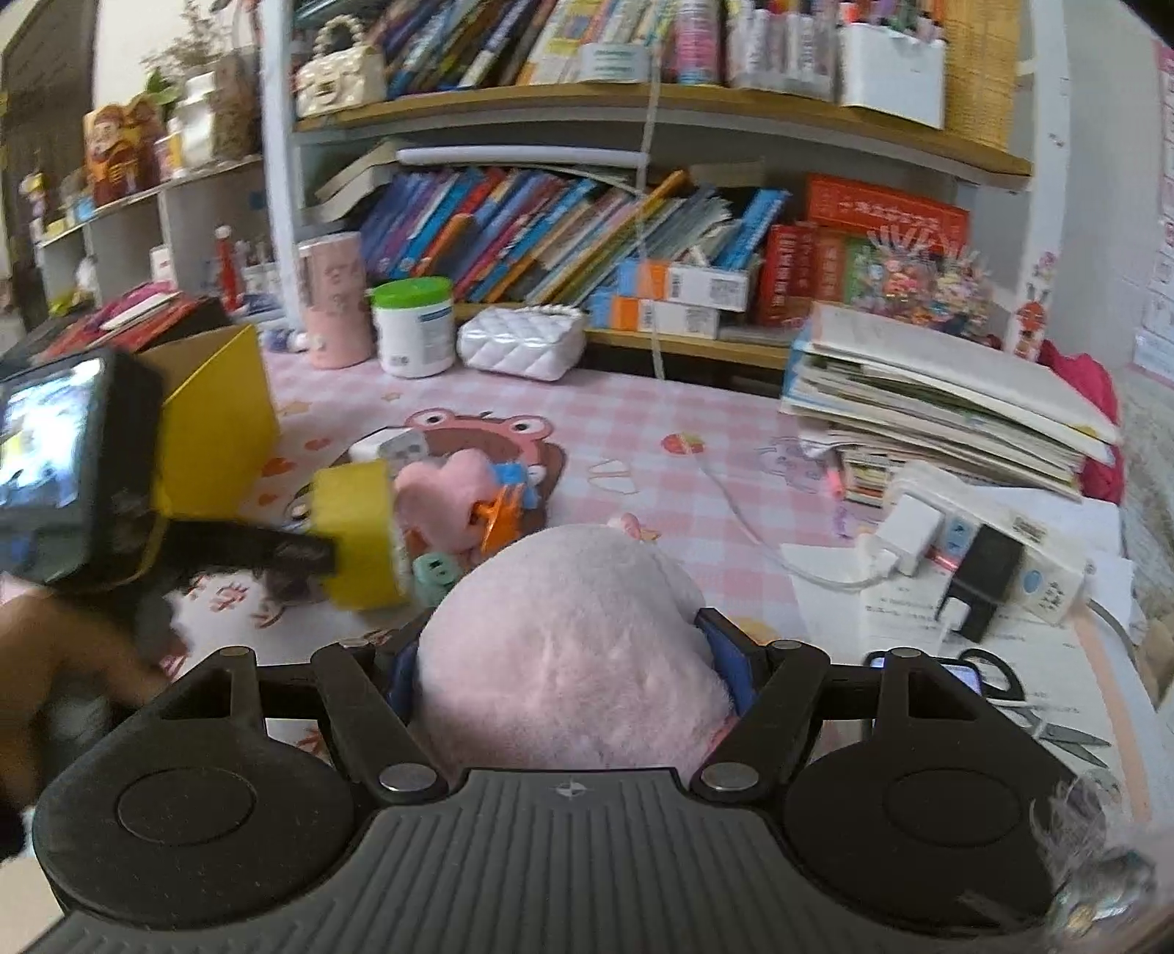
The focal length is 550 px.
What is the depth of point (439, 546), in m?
0.335
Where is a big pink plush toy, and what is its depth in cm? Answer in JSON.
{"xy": [573, 646], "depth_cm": 9.3}
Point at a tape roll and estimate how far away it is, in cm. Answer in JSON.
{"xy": [360, 536], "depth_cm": 26.3}
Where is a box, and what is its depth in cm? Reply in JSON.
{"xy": [217, 419], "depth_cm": 34.8}
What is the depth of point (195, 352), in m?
0.416
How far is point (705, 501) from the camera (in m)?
0.407
